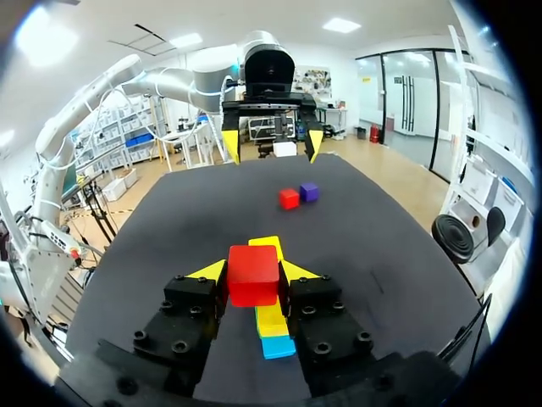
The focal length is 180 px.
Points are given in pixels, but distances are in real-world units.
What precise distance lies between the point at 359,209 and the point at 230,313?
12.42 inches

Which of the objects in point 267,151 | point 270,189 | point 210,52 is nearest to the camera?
point 210,52

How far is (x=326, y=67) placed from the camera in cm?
347.0

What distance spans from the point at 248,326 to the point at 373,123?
5.057 metres

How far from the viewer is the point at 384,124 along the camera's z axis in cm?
324.9

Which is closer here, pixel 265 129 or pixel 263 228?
pixel 263 228

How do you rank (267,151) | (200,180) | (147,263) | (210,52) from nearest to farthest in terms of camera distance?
(147,263) → (210,52) → (200,180) → (267,151)

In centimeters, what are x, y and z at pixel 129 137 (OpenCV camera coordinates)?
(-348.0, -159.9, 366.6)

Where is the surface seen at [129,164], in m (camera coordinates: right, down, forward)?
(-3.266, -0.841, 3.577)

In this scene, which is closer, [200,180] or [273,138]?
[200,180]

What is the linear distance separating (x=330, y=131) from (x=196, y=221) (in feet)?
14.821

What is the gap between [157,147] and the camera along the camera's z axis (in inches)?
143.29

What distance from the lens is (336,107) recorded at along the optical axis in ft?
12.947

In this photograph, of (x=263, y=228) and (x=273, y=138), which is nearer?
(x=263, y=228)

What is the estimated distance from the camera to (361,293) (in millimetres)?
182

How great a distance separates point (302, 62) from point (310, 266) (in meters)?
4.805

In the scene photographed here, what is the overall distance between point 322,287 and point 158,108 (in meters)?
4.806

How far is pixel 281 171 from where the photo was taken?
0.534 metres

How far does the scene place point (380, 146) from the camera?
10.941 ft

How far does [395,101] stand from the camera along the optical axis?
105.35 inches

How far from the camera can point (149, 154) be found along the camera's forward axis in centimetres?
384.8

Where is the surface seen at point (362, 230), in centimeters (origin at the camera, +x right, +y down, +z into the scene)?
(18.7, 5.9, 28.4)

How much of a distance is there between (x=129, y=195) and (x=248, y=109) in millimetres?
2900
